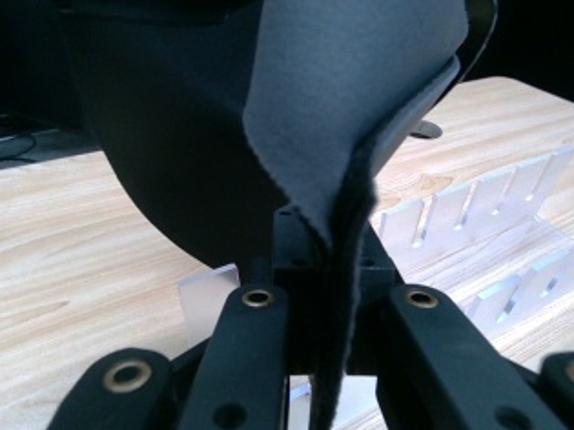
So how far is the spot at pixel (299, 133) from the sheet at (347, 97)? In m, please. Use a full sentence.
The distance separating the spot at pixel (299, 133) and the sheet at (347, 97) is roughly 0.011 metres.
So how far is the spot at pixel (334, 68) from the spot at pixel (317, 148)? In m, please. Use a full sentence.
The distance separating the spot at pixel (334, 68) and the spot at pixel (317, 148) is roughly 0.014 metres.
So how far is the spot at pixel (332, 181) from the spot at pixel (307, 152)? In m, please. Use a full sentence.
The distance separating the spot at pixel (332, 181) and the spot at pixel (307, 152) is roughly 0.008 metres.
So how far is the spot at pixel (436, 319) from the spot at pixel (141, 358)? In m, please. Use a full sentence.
The distance separating the spot at pixel (436, 319) and the spot at pixel (141, 358) is roughly 0.050 metres.
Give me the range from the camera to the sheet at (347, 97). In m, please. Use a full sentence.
The picture puts the sheet at (347, 97) at a depth of 0.070 metres.
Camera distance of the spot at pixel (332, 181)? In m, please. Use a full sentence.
Measured from the camera, the spot at pixel (332, 181) is 0.075 metres away.
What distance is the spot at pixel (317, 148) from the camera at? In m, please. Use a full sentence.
The range from the camera to the spot at pixel (317, 148) is 0.072 metres.
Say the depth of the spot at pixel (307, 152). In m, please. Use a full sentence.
The camera sees the spot at pixel (307, 152) at a depth of 0.072 metres.
